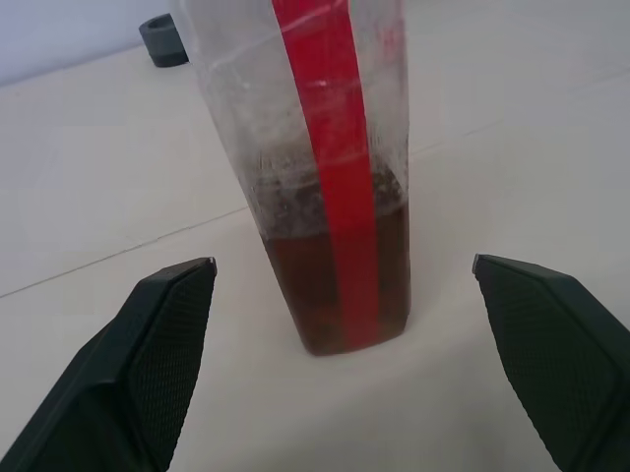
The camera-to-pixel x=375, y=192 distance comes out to 10.3 centimetres.
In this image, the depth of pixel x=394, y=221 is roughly 11.1 centimetres.
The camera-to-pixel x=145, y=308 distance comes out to 7.0 centimetres.
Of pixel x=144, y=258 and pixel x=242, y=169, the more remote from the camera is pixel x=144, y=258.
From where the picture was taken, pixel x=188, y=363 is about 7.9 centimetres away.
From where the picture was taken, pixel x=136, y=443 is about 6.2 centimetres away.
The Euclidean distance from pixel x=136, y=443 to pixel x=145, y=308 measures 2.2 centimetres.
